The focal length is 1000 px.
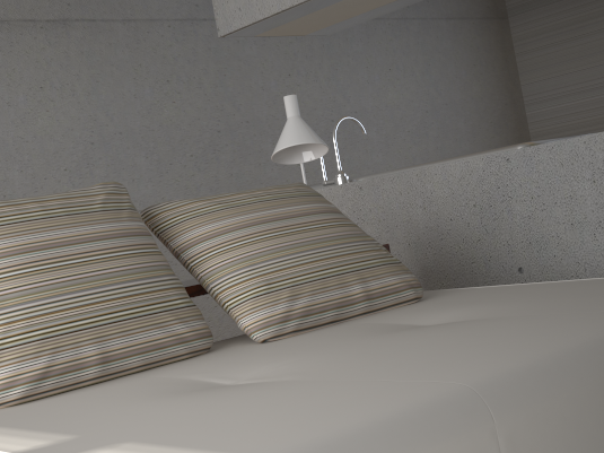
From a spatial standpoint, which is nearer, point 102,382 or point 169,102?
point 102,382

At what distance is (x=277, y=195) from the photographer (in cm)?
363

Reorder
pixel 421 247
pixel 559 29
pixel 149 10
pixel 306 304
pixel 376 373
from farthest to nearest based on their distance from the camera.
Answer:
pixel 559 29 → pixel 149 10 → pixel 421 247 → pixel 306 304 → pixel 376 373

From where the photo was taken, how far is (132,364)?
2876 mm

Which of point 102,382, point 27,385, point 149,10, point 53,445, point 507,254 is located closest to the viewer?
point 53,445

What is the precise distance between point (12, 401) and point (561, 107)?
6996mm

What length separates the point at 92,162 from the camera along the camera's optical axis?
599 cm

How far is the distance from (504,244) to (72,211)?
207 cm

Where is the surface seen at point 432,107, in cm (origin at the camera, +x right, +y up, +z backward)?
(106, 97, -819)

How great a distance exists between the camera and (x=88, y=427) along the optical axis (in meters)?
2.14

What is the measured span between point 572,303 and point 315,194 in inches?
47.1

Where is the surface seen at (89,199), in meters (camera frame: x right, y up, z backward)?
(-0.68, 0.09, -3.16)

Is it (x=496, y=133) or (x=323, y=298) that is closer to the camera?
(x=323, y=298)

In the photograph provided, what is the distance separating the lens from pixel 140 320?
9.59ft

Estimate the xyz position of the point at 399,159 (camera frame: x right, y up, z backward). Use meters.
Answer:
(0.75, 0.52, -7.84)

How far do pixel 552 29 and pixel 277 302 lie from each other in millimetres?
6292

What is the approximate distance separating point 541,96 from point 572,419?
7.13 meters

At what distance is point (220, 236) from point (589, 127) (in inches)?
235

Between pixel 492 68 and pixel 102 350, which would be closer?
pixel 102 350

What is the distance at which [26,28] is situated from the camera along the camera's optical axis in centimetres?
578

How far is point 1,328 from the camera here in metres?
2.69

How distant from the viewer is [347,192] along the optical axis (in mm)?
5039

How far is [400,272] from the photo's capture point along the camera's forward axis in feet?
11.6
